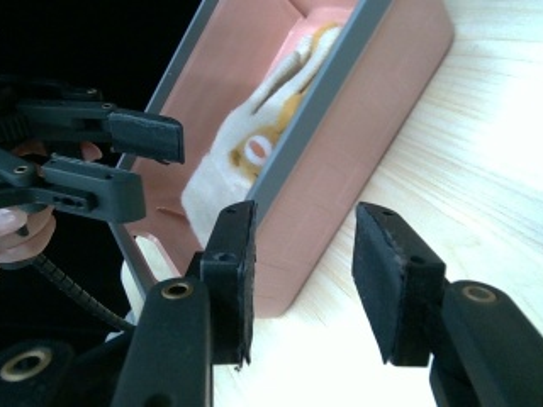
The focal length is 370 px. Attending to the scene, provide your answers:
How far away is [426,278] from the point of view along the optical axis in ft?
0.234

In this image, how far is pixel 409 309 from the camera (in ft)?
0.240

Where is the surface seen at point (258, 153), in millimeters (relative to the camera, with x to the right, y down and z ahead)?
(-9, -35, 255)

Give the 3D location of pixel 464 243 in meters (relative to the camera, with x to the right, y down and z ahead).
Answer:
(0.103, 0.021, 0.197)

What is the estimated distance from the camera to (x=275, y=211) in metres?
0.204

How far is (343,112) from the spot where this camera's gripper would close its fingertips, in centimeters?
11.0

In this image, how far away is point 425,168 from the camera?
22.5 cm

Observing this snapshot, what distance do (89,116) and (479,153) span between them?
214 millimetres

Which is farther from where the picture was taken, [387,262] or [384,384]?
[384,384]

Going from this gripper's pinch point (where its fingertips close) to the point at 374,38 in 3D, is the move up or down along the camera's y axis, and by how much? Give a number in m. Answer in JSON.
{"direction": "up", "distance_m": 0.092}

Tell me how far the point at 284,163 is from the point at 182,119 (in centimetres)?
19.0

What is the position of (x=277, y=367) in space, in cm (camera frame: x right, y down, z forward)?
(0.4, 11.4, 25.5)

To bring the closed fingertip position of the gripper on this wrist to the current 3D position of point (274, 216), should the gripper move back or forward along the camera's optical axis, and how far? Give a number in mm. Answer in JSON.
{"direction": "forward", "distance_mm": 92}

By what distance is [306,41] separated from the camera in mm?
313

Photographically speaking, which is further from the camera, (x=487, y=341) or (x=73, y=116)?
(x=73, y=116)

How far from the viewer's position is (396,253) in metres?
0.076

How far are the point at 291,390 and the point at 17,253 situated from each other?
0.626 feet

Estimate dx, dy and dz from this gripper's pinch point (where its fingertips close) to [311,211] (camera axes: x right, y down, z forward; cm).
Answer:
(1.6, -0.2, 11.2)

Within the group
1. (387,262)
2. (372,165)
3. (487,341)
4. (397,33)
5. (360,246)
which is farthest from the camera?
(372,165)

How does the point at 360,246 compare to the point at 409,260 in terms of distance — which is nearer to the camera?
the point at 409,260

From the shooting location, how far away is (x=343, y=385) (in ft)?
0.717

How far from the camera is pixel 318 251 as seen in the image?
249 millimetres

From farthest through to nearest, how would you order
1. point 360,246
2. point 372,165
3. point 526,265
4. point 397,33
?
point 372,165 → point 397,33 → point 526,265 → point 360,246

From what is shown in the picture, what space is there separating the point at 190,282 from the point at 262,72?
1.087 feet

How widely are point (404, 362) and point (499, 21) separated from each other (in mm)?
232

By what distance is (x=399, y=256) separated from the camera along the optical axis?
0.074m

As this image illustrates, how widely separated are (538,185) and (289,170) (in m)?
0.123
